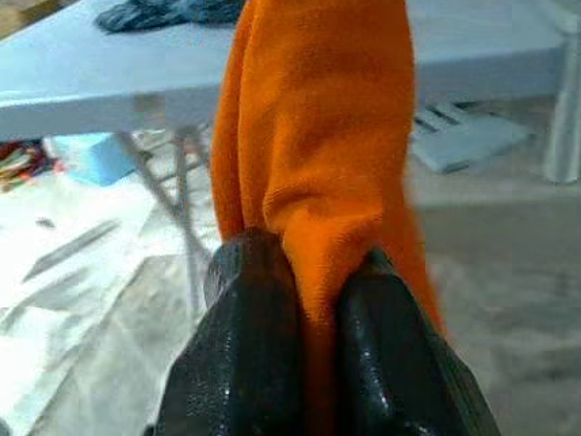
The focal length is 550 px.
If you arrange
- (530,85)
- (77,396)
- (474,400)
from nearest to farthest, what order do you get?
1. (474,400)
2. (530,85)
3. (77,396)

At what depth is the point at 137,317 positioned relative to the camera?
1.31 m

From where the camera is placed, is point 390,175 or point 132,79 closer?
point 390,175

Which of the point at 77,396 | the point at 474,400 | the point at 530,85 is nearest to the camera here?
the point at 474,400

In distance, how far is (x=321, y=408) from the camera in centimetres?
6.4

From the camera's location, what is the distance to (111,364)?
3.904 ft

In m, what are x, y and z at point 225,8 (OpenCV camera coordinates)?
(-0.079, -0.251, 0.663)

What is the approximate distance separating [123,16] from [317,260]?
0.73m

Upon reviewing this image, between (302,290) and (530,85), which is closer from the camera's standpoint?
(302,290)

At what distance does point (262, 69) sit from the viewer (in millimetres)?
99

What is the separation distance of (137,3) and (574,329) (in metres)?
0.98

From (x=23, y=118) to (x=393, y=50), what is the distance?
543 mm

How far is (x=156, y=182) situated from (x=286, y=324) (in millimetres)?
939

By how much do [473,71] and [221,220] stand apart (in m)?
0.41

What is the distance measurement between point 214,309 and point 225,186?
0.06 metres

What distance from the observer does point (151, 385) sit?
1127 millimetres

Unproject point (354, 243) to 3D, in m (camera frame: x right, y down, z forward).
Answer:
(0.009, 0.003, 0.076)

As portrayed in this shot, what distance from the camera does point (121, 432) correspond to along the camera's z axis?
103.5 centimetres

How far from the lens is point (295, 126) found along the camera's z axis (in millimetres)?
93

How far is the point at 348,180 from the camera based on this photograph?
87 mm

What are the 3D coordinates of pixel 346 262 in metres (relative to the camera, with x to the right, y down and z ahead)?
(0.007, 0.006, 0.074)

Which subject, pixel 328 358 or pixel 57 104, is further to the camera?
pixel 57 104

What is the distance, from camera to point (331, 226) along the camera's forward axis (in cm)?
7.8
